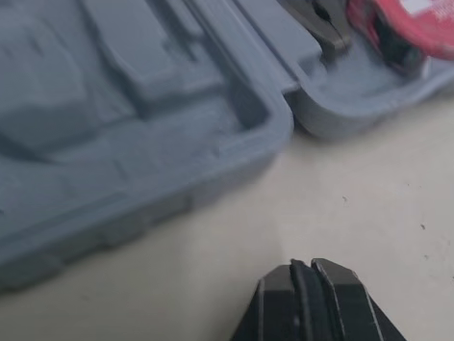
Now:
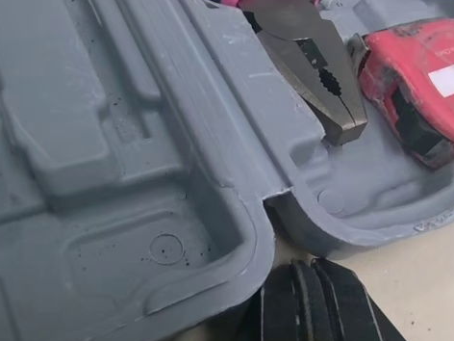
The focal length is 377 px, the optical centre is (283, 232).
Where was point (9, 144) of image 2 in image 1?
[109, 70]
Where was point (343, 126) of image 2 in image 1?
[335, 43]
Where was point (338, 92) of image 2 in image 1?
[328, 18]
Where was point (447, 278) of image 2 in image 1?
[426, 155]
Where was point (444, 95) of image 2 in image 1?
[411, 13]
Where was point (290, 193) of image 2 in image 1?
[299, 87]
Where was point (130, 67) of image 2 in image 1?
[178, 15]
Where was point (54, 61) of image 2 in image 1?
[127, 14]
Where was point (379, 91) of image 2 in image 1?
[362, 18]
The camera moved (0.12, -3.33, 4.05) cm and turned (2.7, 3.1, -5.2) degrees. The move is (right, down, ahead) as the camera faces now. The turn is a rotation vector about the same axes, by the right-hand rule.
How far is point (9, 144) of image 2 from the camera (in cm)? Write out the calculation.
Match in image 1: (109, 70)
Lens distortion: too large to triangulate
Depth ≈ 8.1 cm
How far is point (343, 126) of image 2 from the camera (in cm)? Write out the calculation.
Match in image 1: (335, 43)
Lens distortion: small
Corrected for the turn = (335, 43) rotated by (-2.7, -3.1, 5.2) degrees = (329, 70)
Parallax in y = 70 - 126 = -56 px
Pixels from centre = 70 - 232 = -162 px
Depth = (focal length × move down - pixels from centre × move ahead) / parallax = (377 × (-3.33) - (-162) × 4.05) / (-56) = (-1255.41 - (-656.1)) / (-56) = -599.31 / (-56) = 10.7 cm
